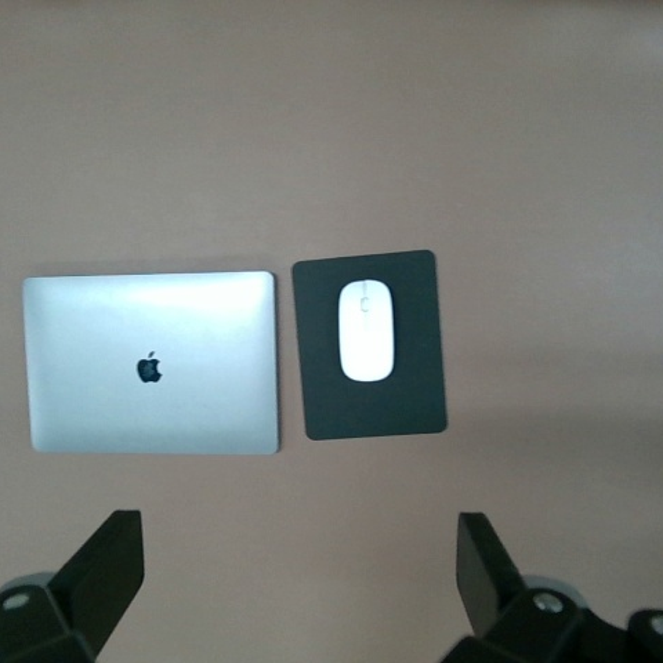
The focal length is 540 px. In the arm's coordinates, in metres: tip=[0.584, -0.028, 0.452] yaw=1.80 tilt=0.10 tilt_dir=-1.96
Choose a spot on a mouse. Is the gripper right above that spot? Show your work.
Mouse: pixel (363, 303)
Where the gripper would land: (356, 380)
Gap right in the image ≈ 0.010 m
Gap up in the image ≈ 0.086 m
Image right, in the arm's axes = (cos(yaw), sin(yaw)) = (cos(1.80), sin(1.80)) = (-0.227, 0.974)
Image up, in the arm's axes = (-sin(yaw), cos(yaw)) = (-0.974, -0.227)
Move = gap right × image right + gap up × image up = 0.010 × (-0.227, 0.974) + 0.086 × (-0.974, -0.227) = (-0.086, -0.010) m
Goal = tip + move = (0.584, -0.028) + (-0.086, -0.010) = (0.498, -0.038) m
Length of the move = √((-0.086)² + (-0.010)²) = 0.087 m
Lined up (within 0.02 m)? 0.087 ≥ 0.02, so no
